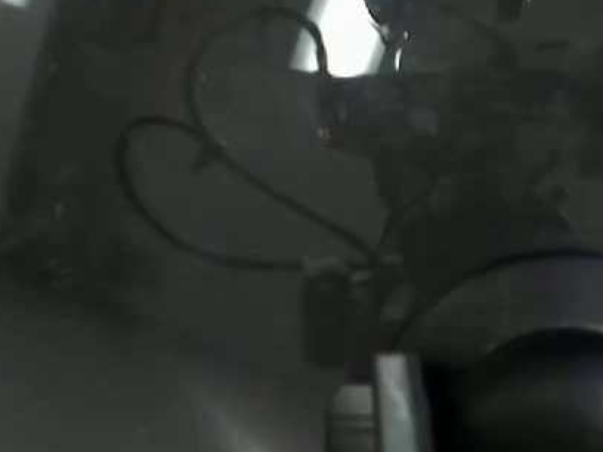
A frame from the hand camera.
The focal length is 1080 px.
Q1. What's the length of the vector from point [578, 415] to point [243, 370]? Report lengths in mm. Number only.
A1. 74

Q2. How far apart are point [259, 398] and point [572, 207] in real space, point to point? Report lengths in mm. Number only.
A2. 67

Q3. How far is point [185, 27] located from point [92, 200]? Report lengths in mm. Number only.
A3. 35

